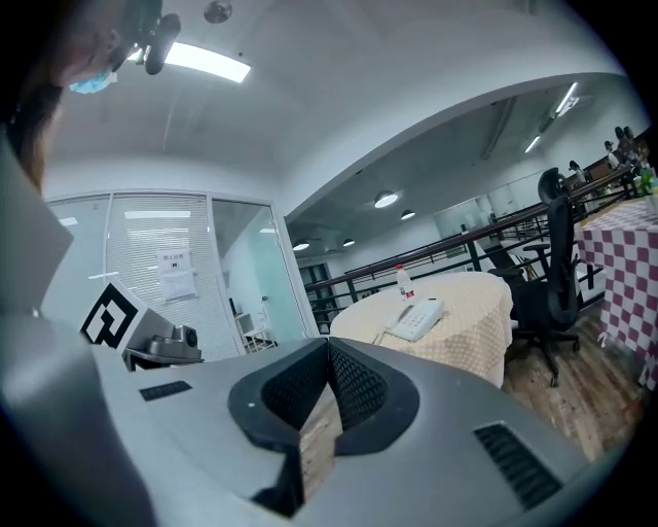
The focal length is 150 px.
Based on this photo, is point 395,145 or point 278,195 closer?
point 395,145

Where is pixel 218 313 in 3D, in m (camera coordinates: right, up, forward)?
(-1.103, -0.516, 1.324)

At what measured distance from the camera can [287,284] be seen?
214.7 cm

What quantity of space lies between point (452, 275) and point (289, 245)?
6.655 feet

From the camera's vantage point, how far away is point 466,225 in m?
4.871

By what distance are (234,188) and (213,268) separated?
1.157 metres

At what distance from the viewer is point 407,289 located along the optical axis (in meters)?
0.708

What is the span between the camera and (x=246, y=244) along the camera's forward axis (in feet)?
7.019

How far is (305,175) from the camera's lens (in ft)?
6.831

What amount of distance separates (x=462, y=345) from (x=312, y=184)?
2210 mm

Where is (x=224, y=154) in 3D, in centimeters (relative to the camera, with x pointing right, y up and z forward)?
(-155.0, 159.9, 178.7)

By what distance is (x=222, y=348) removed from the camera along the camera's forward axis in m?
1.242

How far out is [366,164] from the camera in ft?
5.381

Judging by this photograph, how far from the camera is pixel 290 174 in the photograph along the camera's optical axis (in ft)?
7.549

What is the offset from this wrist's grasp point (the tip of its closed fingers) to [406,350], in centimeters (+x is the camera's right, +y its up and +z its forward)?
(25.6, -22.9, 31.8)

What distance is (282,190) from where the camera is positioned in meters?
2.448

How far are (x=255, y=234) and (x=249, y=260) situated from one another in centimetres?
42.1

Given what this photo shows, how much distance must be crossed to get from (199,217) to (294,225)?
150.89 inches

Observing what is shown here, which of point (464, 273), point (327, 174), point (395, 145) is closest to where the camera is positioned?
point (464, 273)

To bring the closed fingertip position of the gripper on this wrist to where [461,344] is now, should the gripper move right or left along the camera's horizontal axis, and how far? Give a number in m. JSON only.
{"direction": "right", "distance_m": 0.419}

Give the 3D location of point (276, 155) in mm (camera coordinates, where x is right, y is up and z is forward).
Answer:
(-966, 1955, 2457)

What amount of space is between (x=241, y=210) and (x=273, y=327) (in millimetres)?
1954

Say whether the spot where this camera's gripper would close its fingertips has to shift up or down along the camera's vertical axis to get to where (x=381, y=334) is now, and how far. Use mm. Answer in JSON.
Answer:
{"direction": "down", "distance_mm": 226}

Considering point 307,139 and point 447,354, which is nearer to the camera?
point 447,354

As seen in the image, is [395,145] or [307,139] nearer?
[395,145]

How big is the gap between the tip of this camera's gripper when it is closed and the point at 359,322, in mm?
757

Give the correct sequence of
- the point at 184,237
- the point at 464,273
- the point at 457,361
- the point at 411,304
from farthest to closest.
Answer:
the point at 184,237 > the point at 464,273 > the point at 411,304 > the point at 457,361
